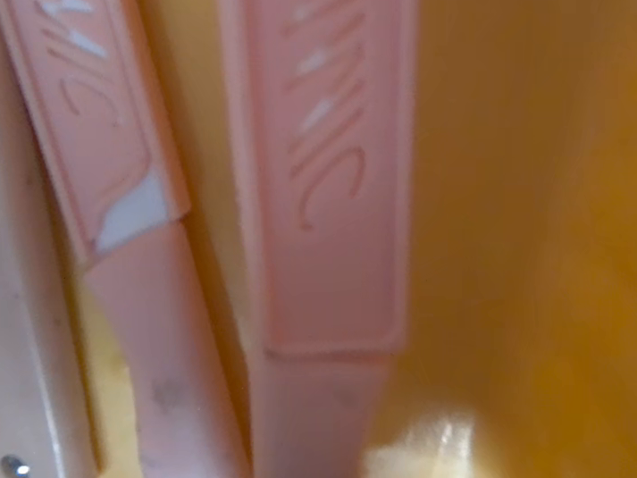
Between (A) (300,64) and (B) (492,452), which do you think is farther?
(B) (492,452)

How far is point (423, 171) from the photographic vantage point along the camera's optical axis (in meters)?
0.096

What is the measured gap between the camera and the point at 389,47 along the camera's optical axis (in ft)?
0.248

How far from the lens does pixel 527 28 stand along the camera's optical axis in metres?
0.088

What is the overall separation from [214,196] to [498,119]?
47 millimetres

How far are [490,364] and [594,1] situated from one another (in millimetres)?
56

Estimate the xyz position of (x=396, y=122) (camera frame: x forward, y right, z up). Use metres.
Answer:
(0.078, 0.010, 0.014)

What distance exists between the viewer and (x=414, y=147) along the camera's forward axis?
0.095 m

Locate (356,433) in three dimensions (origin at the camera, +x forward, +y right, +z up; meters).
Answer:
(0.089, 0.006, -0.027)

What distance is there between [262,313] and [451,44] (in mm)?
46

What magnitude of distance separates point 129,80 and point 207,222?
2.5 cm

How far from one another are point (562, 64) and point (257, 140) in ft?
0.154

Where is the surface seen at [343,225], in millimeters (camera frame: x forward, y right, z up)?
(81, 3, 2)

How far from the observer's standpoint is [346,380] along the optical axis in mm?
87

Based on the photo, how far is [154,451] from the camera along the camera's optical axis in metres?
0.113

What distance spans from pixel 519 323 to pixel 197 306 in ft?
0.181

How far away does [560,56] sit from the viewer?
8.9 centimetres

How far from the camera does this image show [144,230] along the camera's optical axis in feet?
0.331

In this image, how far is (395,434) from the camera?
11.2cm
